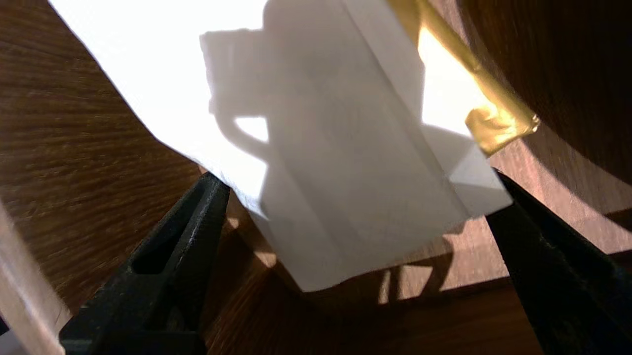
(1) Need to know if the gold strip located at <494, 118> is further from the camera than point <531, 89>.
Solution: No
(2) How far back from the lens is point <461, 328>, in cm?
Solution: 15.6
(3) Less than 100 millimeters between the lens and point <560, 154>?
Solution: No
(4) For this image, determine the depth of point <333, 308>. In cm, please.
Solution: 19.8
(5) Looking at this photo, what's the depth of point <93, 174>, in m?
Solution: 0.126
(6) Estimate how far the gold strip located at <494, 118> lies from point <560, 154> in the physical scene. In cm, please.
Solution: 9.2
